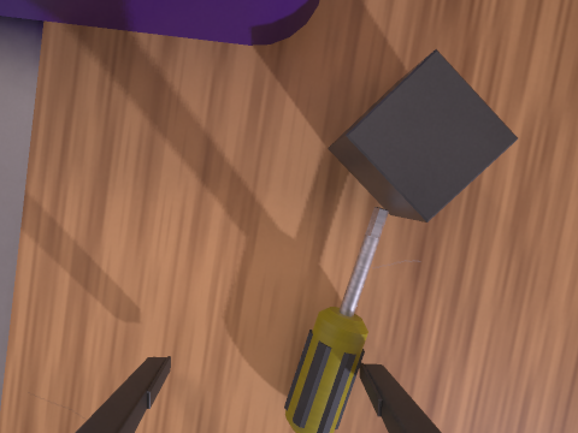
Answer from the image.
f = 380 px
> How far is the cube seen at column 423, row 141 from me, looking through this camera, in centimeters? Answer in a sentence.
The estimated depth of the cube seen at column 423, row 141 from the camera is 10.7 cm.
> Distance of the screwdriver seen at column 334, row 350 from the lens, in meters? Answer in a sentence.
The z-distance from the camera to the screwdriver seen at column 334, row 350 is 0.125 m.
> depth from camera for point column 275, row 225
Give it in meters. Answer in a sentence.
Measured from the camera, point column 275, row 225 is 0.140 m away.
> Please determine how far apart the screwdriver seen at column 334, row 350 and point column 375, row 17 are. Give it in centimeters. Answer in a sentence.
The distance from the screwdriver seen at column 334, row 350 to point column 375, row 17 is 11.5 cm.
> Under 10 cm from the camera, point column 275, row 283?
no
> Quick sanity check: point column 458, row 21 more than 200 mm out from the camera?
no
